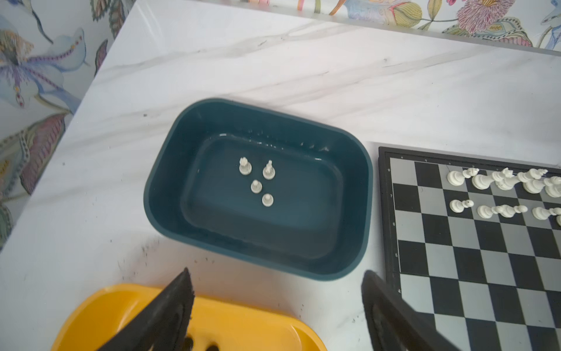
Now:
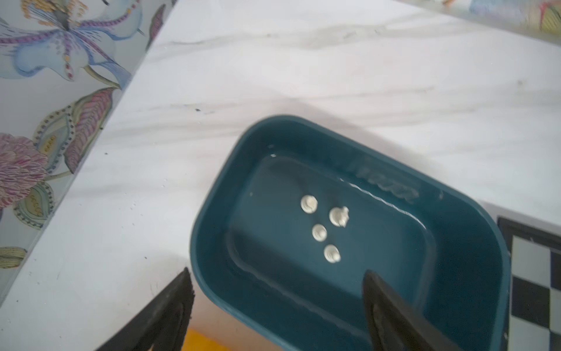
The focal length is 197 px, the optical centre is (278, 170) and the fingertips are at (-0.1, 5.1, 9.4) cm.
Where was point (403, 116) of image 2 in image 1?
[310, 94]
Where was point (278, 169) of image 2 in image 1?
[216, 147]
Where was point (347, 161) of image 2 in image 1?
[267, 128]
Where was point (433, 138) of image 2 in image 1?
[333, 106]
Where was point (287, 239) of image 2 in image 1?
[231, 197]
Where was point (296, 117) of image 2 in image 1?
[221, 99]
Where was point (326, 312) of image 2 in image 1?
[270, 243]
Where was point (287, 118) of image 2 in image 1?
[213, 100]
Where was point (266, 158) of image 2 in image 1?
[205, 141]
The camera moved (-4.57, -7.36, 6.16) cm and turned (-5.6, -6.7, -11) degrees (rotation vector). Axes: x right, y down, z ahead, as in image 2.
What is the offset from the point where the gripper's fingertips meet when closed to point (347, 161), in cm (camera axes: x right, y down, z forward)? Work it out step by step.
Same point in image 1: (267, 128)
Lens distortion: small
With the camera's turn undone = (267, 128) rotated by (5.6, 6.7, 11) degrees = (300, 108)
Disparity in y = 108 - 161 = -53 px
Pixels from centre = 108 - 170 = -62 px
Depth = (focal length * move down - pixels from centre * move ahead) / disparity = (197 * (-7.36) - (-62) * 6.16) / (-53) = (-1449.92 - (-381.92)) / (-53) = -1068 / (-53) = 20.2 cm
Right of the camera = (x - centre x) * depth / focal length = (347 - 278) * 20.2 / 197 = 7.1 cm
Down from the camera = (y - centre y) * depth / focal length = (161 - 170) * 20.2 / 197 = -0.9 cm
Offset = (right, down, depth) - fingertips = (7.1, -0.9, 20.2) - (-0.1, 5.1, 9.4) = (7.2, -6.0, 10.8) cm
If I closed now, would that point be between the fingertips? no
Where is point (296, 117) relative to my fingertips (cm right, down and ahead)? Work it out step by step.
Same point in image 1: (221, 99)
Lens distortion: small, but non-square pixels can throw off triangulation
Depth: about 18.8 cm
Right of the camera: about 1.7 cm
Down from the camera: about -4.8 cm
Offset = (right, down, depth) - fingertips = (1.7, -4.8, 18.8) - (-0.1, 5.1, 9.4) = (1.8, -9.9, 9.4) cm
If I closed now, would that point be between the fingertips? no
